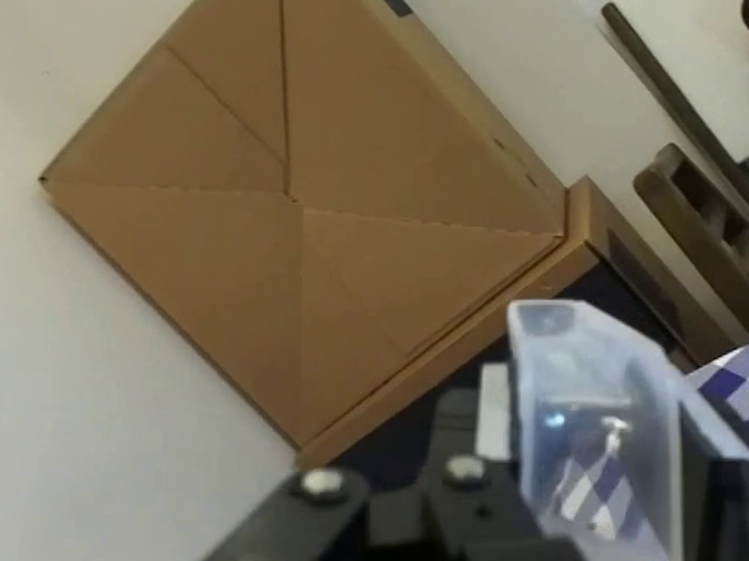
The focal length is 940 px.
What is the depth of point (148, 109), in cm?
125.2
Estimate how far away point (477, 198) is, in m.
1.23
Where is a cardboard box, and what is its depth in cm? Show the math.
Pixel: (301, 180)
Edge pixels: (166, 33), (451, 327)
Apparent span = √((451 - 166)² + (327 - 33)²) = 409 px
Real span ≈ 54.8 cm
Depth = focal length · real span / apparent span = 940 · 54.8 / 409 = 125.9 cm
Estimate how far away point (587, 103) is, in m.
1.41
